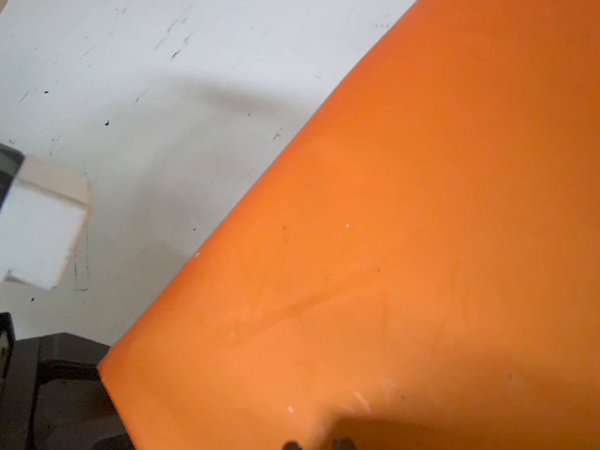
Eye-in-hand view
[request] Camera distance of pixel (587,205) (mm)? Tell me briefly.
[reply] Somewhere near 88 mm.
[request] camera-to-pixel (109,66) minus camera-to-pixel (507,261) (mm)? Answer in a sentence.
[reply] Pixel (109,66) is 245 mm farther back.
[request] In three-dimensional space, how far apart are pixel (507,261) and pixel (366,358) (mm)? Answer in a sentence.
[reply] The distance is about 41 mm.
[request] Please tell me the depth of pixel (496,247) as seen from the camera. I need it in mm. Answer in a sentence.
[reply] I'd estimate 94 mm.
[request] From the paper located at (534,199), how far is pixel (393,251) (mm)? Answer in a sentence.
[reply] They're about 36 mm apart.
